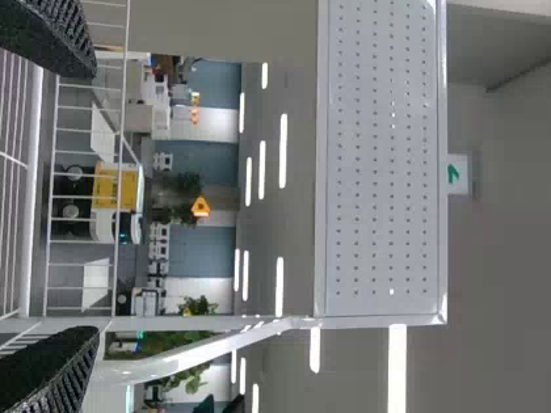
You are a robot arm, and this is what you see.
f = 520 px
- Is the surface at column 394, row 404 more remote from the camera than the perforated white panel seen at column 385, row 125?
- Yes.
